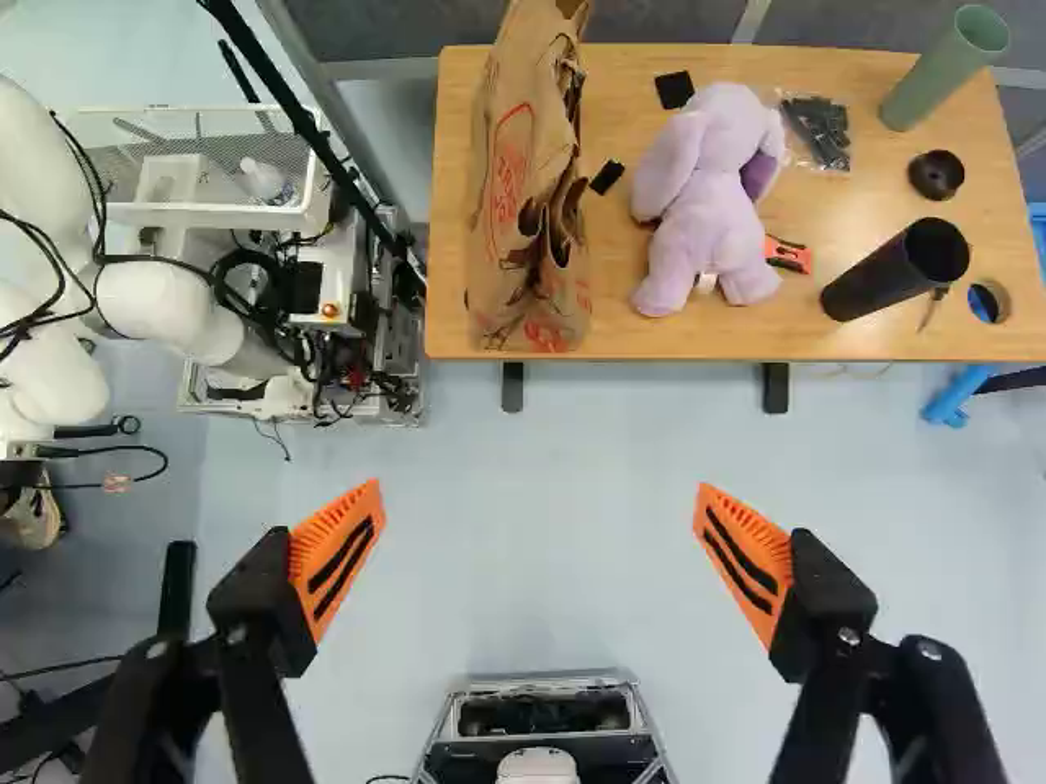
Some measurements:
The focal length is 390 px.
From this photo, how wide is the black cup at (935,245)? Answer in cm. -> Approximately 7.4 cm.
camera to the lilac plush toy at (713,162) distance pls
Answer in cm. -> Approximately 52.0 cm.
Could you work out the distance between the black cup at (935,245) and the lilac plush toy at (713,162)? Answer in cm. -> Approximately 31.2 cm.
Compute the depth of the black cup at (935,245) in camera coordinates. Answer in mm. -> Approximately 497 mm.
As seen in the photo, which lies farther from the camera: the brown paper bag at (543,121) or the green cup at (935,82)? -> The green cup.
